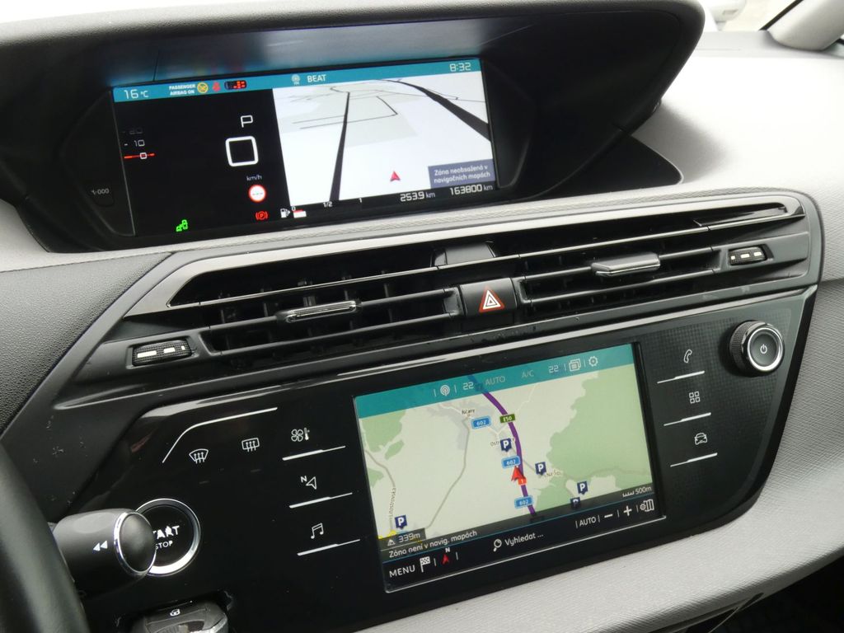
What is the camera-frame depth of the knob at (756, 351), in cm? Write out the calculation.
Edge pixels: (728, 347), (784, 347)
Real span across the view ≈ 3.0 cm
Apparent span = 784 - 728 = 56 px
Focal length ≈ 930 px
Depth = focal length · real span / apparent span = 930 · 3.0 / 56 = 49.8 cm
